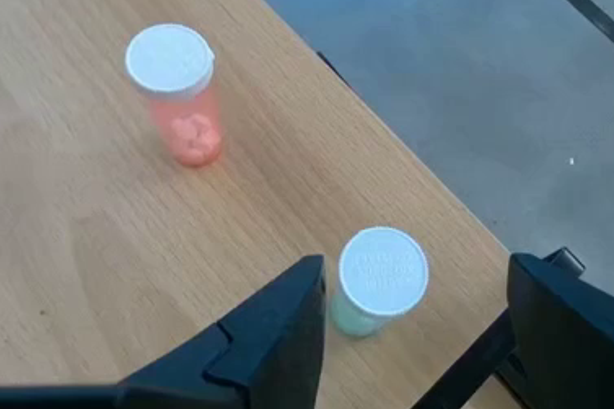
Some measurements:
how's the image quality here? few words Somewhat soft and low-res
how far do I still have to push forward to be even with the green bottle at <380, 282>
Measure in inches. 1.4
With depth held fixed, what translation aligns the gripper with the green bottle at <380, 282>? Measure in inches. 0.4 left and 0.9 down
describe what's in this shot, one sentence A gripper's dark fingers are on either side of a greenish vial with a white lid on a wooden table, with a red white-capped vial farther back.
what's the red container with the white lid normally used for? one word Storage
